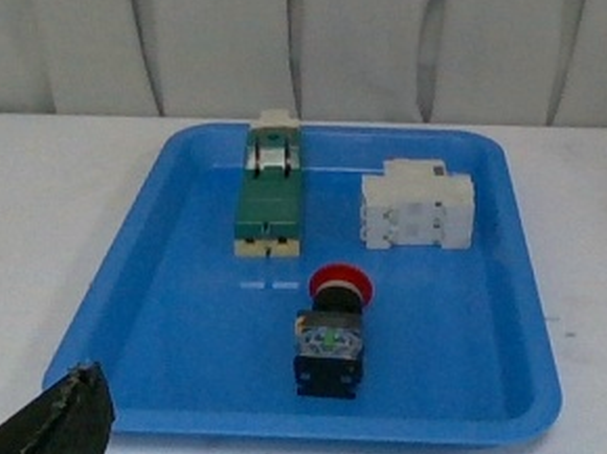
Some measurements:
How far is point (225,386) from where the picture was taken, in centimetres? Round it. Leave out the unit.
48
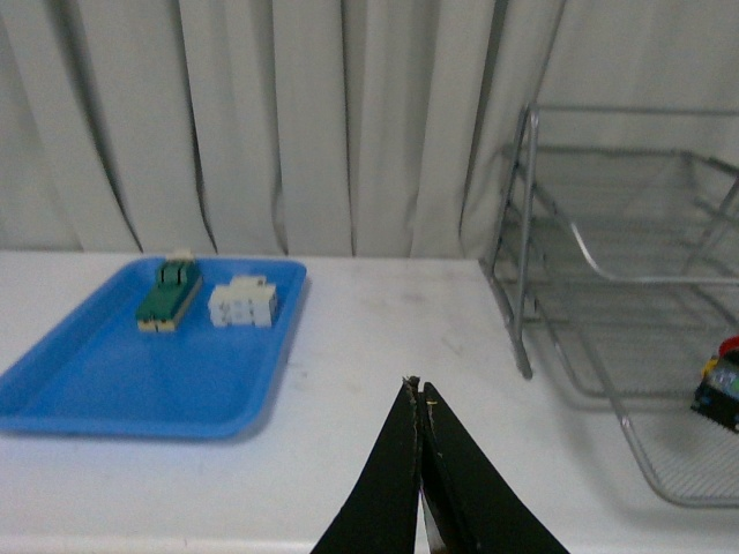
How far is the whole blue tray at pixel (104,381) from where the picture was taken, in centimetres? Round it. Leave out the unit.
50
